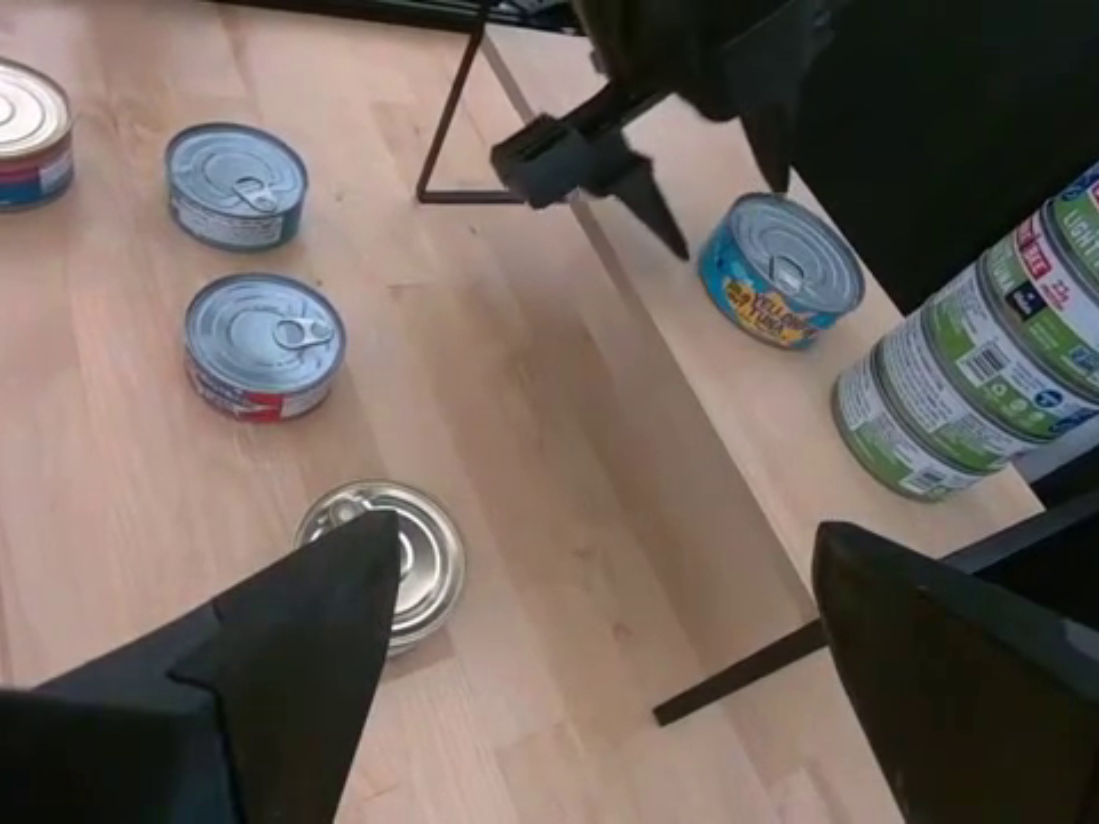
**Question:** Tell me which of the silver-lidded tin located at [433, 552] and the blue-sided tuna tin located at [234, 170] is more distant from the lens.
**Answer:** the blue-sided tuna tin

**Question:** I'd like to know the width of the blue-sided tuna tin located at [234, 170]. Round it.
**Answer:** 0.08 meters

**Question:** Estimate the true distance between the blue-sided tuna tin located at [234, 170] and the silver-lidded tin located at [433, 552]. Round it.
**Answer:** 0.29 meters

